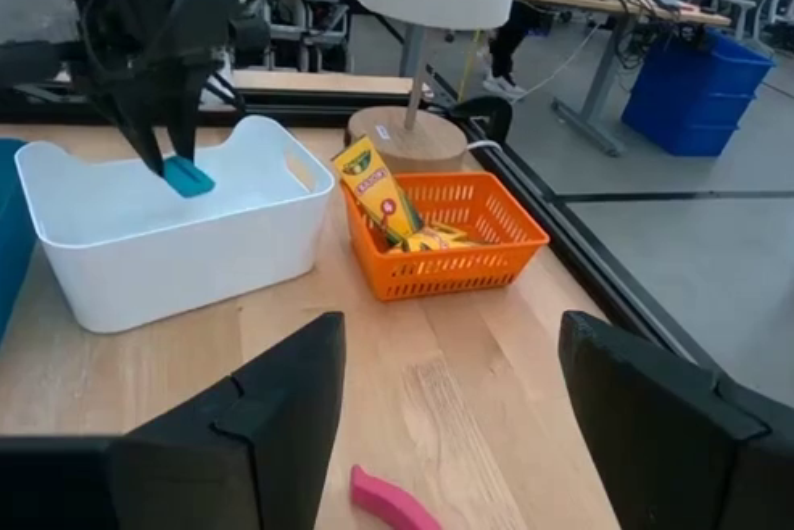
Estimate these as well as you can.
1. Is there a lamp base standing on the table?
Yes, a lamp with a round wooden base stands on the table.
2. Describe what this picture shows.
A robot workspace with a wooden table holding a white bin, an orange basket of yellow crayon boxes and a pink object, while another gripper holds a small teal item over the white bin.
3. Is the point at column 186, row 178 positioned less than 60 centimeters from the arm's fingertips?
yes
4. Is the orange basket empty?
No, it has yellow boxes in it.
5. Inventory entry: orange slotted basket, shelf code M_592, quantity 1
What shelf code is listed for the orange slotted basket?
M_592
